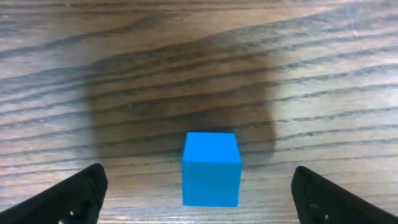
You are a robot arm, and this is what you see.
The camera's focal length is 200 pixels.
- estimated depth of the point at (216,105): 10 cm
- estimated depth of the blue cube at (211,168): 8 cm
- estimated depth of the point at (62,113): 11 cm
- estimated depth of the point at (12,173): 12 cm
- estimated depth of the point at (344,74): 9 cm
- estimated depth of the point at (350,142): 11 cm
